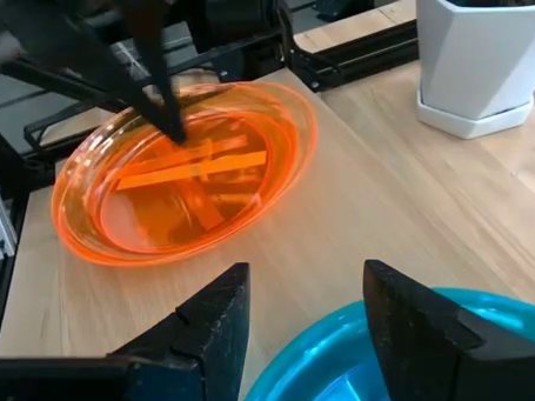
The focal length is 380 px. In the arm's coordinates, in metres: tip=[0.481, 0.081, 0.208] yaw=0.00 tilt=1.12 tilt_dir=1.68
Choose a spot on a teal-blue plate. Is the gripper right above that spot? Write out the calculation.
Teal-blue plate: pixel (342, 367)
Going straight down, the gripper lands at: (327, 345)
Gap right in the picture ≈ 0.004 m
Gap up in the picture ≈ -0.005 m
Picture right, in the arm's axes = (cos(yaw), sin(yaw)) = (cos(0.00), sin(0.00)) = (1.000, 0.000)
Picture up, in the arm's axes = (-sin(yaw), cos(yaw)) = (0.000, 1.000)
Move = gap right × picture right + gap up × picture up = 0.004 × (1.000, 0.000) + (-0.005) × (0.000, 1.000) = (0.004, -0.005) m
Goal = tip + move = (0.481, 0.081) + (0.004, -0.005) = (0.485, 0.076) m
Distance to move = √(0.004² + (-0.005)²) = 0.006 m
Lined up (within 0.02 m)? 0.006 < 0.02, so yes
